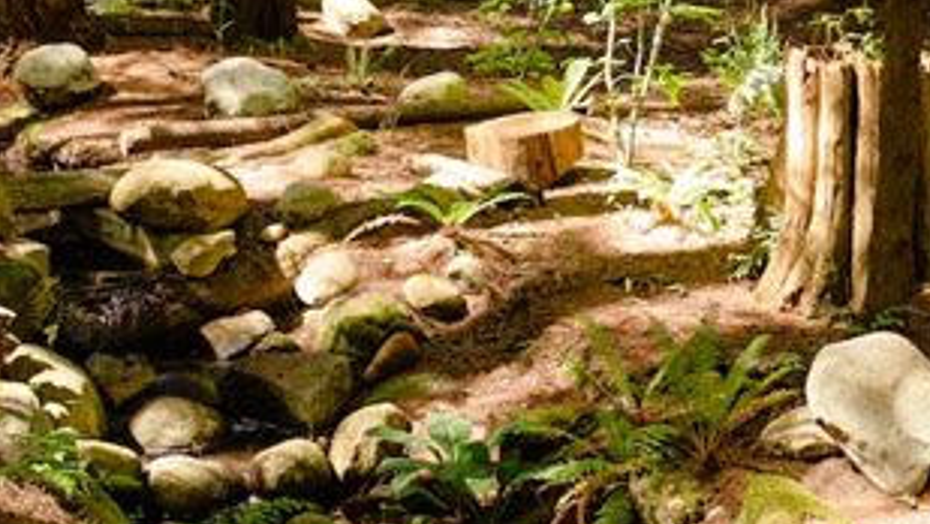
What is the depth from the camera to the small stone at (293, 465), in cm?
796.5
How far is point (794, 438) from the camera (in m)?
7.027
